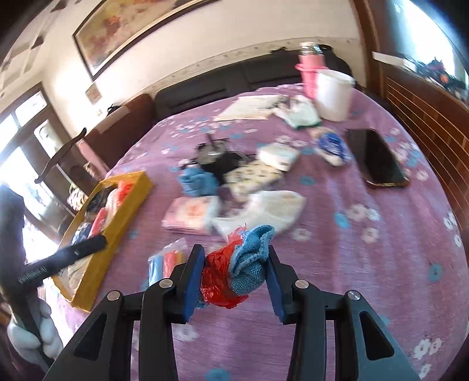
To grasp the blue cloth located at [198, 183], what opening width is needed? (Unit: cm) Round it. It measures about 6 cm.
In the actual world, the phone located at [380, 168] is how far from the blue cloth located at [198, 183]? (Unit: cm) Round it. Best guess: 28 cm.
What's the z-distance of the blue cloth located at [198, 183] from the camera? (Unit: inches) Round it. Close to 10 in.
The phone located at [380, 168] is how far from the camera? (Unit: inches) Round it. The camera is 8 in from the phone located at [380, 168].
